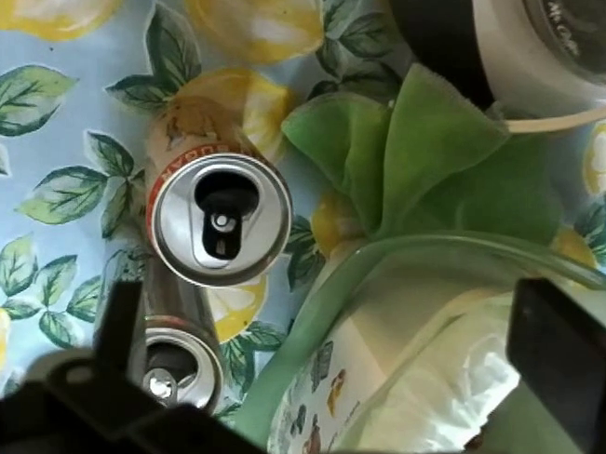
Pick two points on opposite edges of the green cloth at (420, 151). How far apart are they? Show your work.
True size ~ 15.6 cm
Edges: (299, 149), (546, 155)
Apparent size = sqrt((546 - 299)**2 + (155 - 149)**2) = 247 px
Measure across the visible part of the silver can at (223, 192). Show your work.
True size ~ 5.2 cm
Edges: (149, 192), (288, 192)
Apparent size = 288 - 149 = 139 px
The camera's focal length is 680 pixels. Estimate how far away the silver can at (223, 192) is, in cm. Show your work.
Distance = focal length * true size / apparent size = 680 * 5.2 / 139 = 25.4 cm
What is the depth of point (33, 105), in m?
0.383
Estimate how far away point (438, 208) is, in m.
0.402
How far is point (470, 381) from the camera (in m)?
0.230
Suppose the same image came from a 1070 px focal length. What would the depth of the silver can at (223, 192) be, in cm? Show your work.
Distance = focal length * true size / apparent size = 1070 * 5.2 / 139 = 40.0 cm
